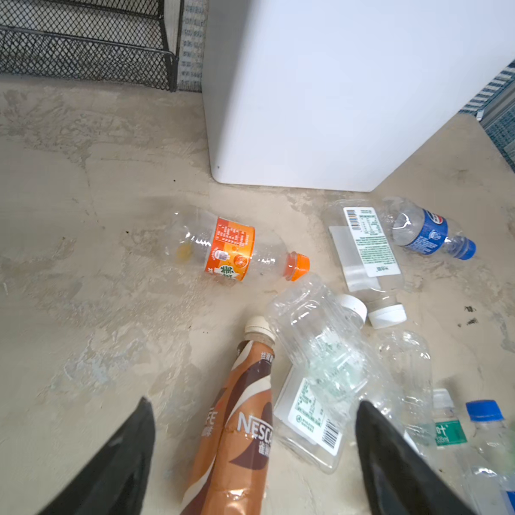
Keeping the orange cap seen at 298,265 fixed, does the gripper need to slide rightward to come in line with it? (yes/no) yes
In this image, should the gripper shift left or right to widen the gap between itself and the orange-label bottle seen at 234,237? right
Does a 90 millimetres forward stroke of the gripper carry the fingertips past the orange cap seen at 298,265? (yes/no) no
